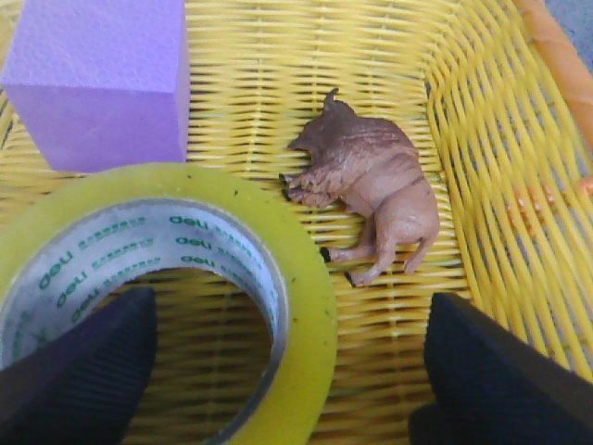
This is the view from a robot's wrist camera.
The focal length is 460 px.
camera-to-spot at pixel column 115, row 133 distance (m): 0.192
depth reading for the spot at pixel column 256, row 108 (m): 0.250
the spot at pixel column 465, row 180 camera range (m): 0.220
the spot at pixel column 578, row 220 distance from lens (m): 0.167
